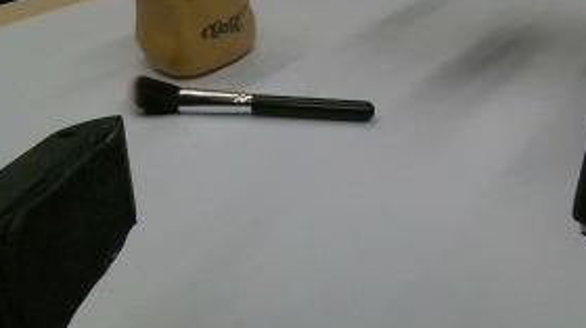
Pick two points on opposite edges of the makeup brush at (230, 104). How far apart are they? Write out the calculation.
Real size ≈ 14.5 cm
Edges: (132, 93), (369, 120)
Apparent size = √((369 - 132)² + (120 - 93)²) = 239 px
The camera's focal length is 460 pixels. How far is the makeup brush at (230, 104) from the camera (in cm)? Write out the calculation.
Depth = focal length × real size / apparent size = 460 × 14.5 / 239 = 27.9 cm
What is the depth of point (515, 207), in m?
0.23
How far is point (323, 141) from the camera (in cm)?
26.5
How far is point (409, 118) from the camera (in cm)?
28.3
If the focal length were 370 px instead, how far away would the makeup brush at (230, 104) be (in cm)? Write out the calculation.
Depth = focal length × real size / apparent size = 370 × 14.5 / 239 = 22.4 cm
